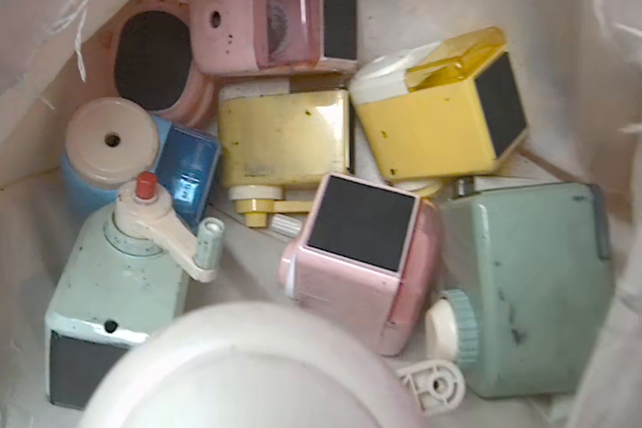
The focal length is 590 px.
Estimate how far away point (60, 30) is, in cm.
17.9
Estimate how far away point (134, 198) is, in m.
0.264
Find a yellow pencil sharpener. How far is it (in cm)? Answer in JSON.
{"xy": [437, 99], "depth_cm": 29.8}
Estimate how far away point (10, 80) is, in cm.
17.6
